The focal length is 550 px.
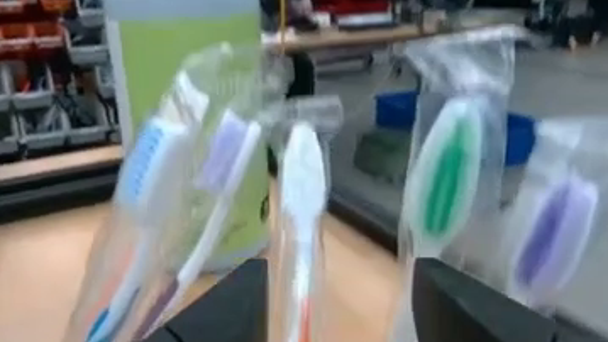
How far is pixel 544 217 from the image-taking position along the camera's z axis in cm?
13.1

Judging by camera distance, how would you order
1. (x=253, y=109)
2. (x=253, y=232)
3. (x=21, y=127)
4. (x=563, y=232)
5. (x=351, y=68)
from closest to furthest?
1. (x=563, y=232)
2. (x=253, y=109)
3. (x=253, y=232)
4. (x=21, y=127)
5. (x=351, y=68)

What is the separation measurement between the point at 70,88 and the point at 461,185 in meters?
2.14

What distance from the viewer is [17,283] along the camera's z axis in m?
0.40

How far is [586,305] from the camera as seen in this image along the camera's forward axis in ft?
5.86

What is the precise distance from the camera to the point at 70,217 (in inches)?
19.79

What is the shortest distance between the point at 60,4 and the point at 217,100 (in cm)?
199.4

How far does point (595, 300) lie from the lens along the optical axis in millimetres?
1813

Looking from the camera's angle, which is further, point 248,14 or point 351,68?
point 351,68

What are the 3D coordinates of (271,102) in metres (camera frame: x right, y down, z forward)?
(-0.013, -0.026, 0.210)

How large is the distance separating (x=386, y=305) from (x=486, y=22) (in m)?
2.67

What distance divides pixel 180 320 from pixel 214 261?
0.33 m

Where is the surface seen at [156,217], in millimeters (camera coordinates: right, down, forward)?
(-47, 15, 172)

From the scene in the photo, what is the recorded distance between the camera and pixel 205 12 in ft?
1.13

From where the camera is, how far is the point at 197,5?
13.40 inches

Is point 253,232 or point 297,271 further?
point 253,232

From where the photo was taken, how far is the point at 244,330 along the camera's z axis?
0.08 meters

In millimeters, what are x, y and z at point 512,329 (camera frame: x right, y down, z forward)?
(28, 21, 74)

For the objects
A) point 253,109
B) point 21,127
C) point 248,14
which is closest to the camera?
point 253,109

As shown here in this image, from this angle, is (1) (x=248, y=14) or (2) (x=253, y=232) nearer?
(1) (x=248, y=14)

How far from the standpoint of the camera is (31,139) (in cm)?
189.0

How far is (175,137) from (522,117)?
3097mm
